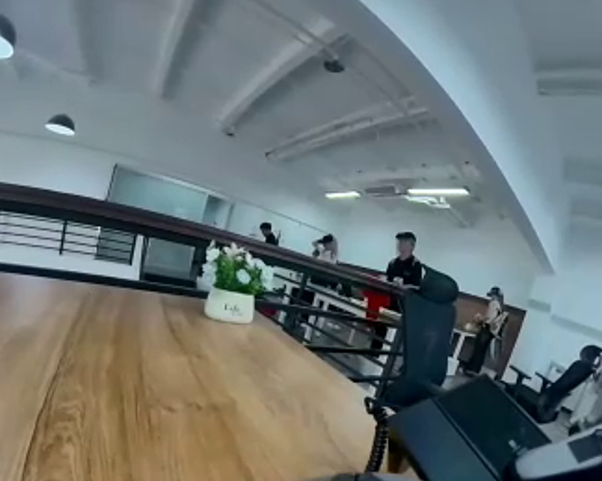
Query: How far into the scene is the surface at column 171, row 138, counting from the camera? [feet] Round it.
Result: Its depth is about 17 ft.
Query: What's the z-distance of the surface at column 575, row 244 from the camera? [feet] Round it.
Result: I'd estimate 10 ft.
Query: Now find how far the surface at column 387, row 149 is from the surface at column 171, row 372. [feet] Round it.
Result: 16 ft or so.
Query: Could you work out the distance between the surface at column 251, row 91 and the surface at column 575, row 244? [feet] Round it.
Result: 17 ft
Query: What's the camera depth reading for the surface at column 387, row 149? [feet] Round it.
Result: Depth: 15 ft.
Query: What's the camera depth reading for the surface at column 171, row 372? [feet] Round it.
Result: Estimated at 1 ft.
